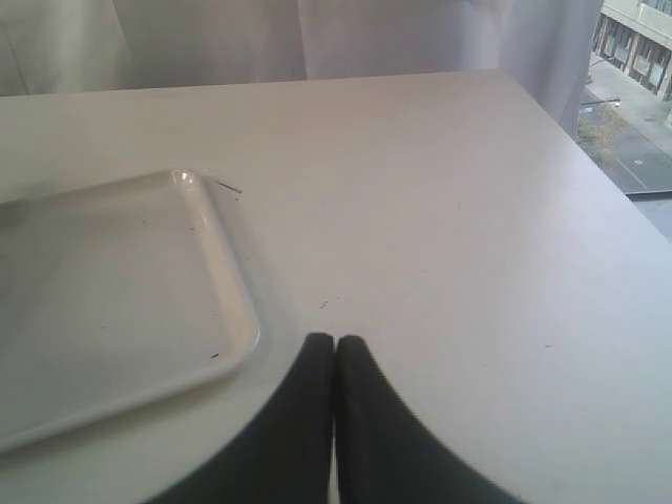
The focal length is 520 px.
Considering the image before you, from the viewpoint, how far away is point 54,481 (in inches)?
10.76

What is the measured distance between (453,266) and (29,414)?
28.9 cm

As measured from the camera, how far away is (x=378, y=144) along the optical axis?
54.3 cm

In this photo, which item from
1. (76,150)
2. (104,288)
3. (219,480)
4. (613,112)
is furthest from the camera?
(613,112)

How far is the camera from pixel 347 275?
383mm

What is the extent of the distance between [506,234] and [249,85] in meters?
0.432

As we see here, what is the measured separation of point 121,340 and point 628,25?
7.726ft

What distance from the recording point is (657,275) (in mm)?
362

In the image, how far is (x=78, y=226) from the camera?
0.458m

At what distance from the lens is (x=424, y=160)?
1.675 feet

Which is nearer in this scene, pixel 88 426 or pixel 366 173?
pixel 88 426

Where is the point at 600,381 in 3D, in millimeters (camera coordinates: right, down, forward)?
(151, 87, 298)

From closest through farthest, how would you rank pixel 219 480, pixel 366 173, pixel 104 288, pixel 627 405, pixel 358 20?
pixel 219 480, pixel 627 405, pixel 104 288, pixel 366 173, pixel 358 20

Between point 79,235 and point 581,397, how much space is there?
1.306 feet

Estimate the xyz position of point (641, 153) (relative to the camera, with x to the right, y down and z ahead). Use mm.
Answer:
(1069, -263, 1825)

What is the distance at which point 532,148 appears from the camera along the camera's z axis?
1.686 ft

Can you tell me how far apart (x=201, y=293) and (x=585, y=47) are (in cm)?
65.6

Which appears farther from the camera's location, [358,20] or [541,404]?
[358,20]

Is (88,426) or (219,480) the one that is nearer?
(219,480)

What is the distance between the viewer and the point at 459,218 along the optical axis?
42.9 cm

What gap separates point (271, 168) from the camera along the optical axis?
0.518m

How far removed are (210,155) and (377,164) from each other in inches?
6.99

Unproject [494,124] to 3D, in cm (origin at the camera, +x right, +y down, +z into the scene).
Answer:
(17.2, -11.3, 56.0)
